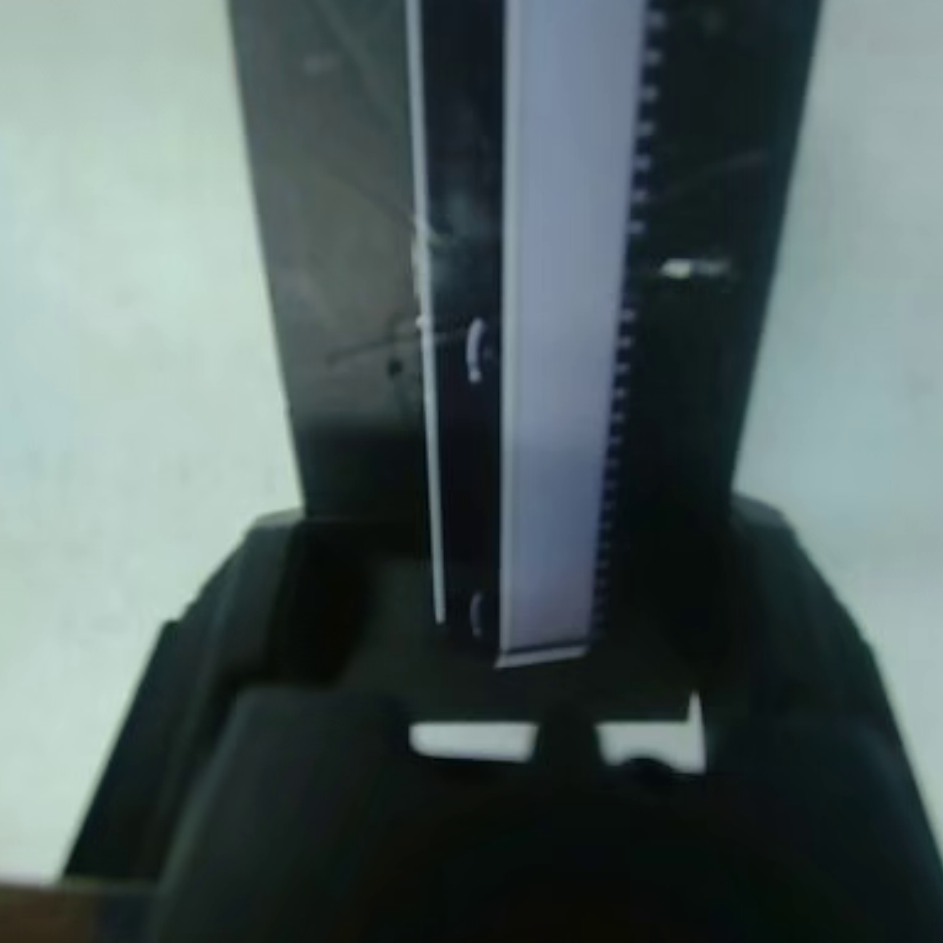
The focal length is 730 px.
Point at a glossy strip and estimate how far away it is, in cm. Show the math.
Pixel: (574, 296)
Edges: (500, 320), (621, 321)
Size in pixels = sqrt((621 - 500)^2 + (321 - 320)^2) = 121 px
True size ≈ 1.3 cm
Depth = focal length * true size / size in pixels = 730 * 1.3 / 121 = 7.8 cm
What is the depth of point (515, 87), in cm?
6.7
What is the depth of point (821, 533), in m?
0.15
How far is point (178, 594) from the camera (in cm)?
13.6
